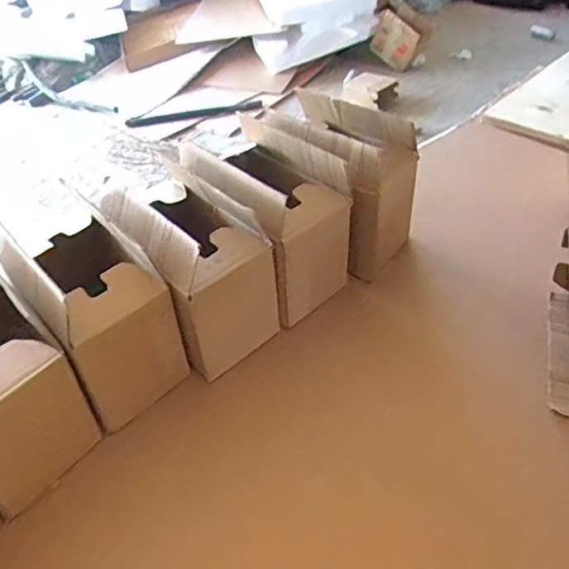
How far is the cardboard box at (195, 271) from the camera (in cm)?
74.8
